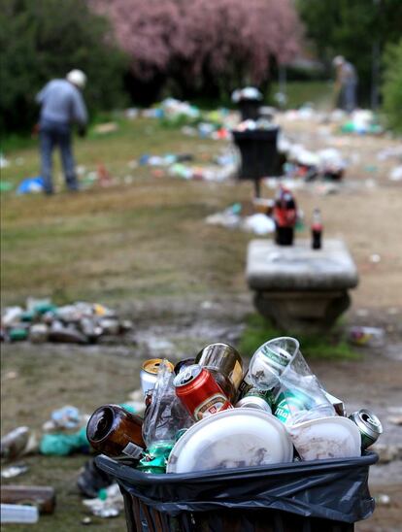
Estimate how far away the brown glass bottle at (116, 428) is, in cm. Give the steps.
Edge pixels: (86, 433), (142, 433)
Actual span ≈ 14.0 cm
Apparent span = 142 − 86 = 56 px
Focal length ≈ 1740 px
Depth = focal length × actual span ÷ apparent span = 1740 × 14.0 ÷ 56 = 435.0 cm
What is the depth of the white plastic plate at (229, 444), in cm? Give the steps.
Edge pixels: (169, 456), (293, 443)
Actual span ≈ 28.0 cm
Apparent span = √((293 − 169)² + (456 − 443)²) = 125 px
Depth = focal length × actual span ÷ apparent span = 1740 × 28.0 ÷ 125 = 389.8 cm
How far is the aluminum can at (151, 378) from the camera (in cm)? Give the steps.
Edge pixels: (141, 392), (173, 364)
Actual span ≈ 11.0 cm
Apparent span = √((173 − 141)² + (392 − 364)²) = 43 px
Depth = focal length × actual span ÷ apparent span = 1740 × 11.0 ÷ 43 = 445.1 cm
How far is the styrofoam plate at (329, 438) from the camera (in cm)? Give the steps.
Edge pixels: (292, 440), (361, 435)
Actual span ≈ 15.8 cm
Apparent span = √((361 − 292)² + (440 − 435)²) = 69 px
Depth = focal length × actual span ÷ apparent span = 1740 × 15.8 ÷ 69 = 398.4 cm
